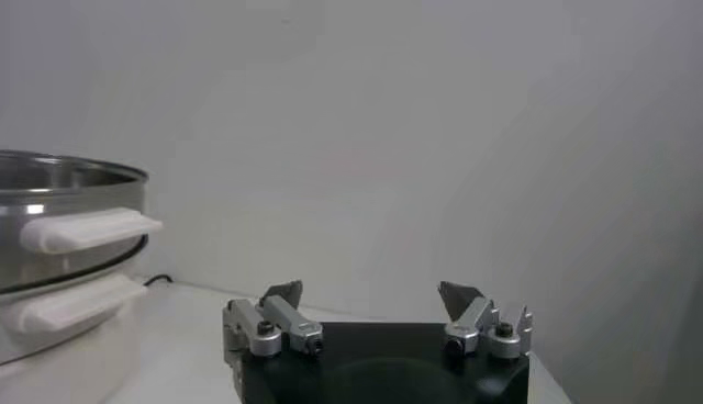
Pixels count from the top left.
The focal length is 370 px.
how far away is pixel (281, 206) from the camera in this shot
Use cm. about 61.0 cm
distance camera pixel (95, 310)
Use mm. about 281 mm
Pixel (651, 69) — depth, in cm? about 50.8 cm
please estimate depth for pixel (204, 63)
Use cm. about 59.3 cm
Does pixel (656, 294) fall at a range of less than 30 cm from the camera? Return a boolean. false
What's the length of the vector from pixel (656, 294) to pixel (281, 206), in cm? about 60.4 cm
